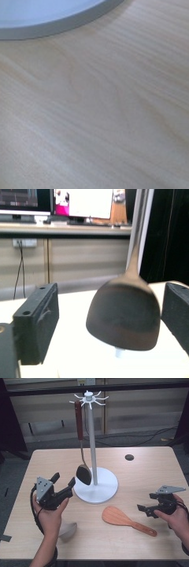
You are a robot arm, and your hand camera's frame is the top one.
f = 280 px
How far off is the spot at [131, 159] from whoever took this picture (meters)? Approx. 0.148 m
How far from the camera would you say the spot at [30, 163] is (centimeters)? Approx. 15.2 cm
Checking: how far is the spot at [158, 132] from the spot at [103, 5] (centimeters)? Approx. 11.7 cm
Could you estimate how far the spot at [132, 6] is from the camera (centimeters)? Approx. 23.1 cm
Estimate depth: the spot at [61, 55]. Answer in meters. Approx. 0.203 m
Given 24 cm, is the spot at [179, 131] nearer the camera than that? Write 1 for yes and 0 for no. 1
